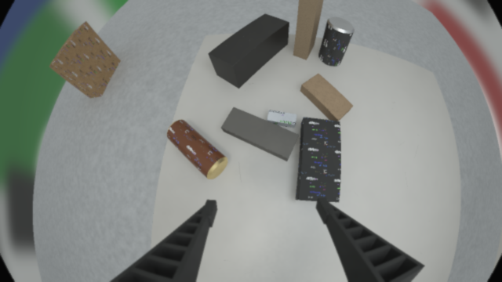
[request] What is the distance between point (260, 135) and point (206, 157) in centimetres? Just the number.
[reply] 11
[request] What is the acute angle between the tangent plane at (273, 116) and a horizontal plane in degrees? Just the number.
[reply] 1
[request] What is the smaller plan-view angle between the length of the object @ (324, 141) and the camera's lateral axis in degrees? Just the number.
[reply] 82
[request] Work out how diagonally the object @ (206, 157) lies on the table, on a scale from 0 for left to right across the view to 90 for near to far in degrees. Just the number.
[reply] 40
